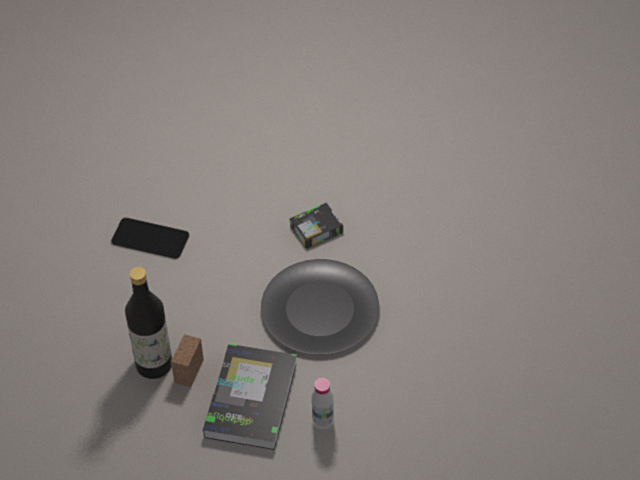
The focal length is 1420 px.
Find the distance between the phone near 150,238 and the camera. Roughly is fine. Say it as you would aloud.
three hundred ten centimetres
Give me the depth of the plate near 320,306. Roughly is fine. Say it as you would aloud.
two hundred ninety-eight centimetres
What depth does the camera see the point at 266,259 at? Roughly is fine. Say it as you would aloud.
three hundred seven centimetres
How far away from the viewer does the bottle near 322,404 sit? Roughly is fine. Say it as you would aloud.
two hundred seventy-three centimetres
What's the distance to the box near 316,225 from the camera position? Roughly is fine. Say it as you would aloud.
three hundred nine centimetres
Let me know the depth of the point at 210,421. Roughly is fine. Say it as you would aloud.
two hundred seventy-eight centimetres
